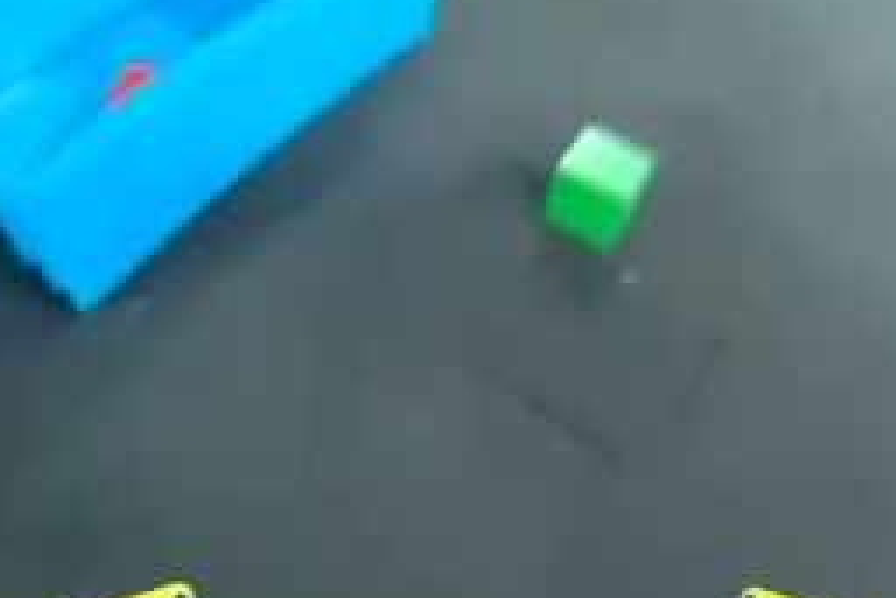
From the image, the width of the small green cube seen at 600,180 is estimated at 3.2 cm.
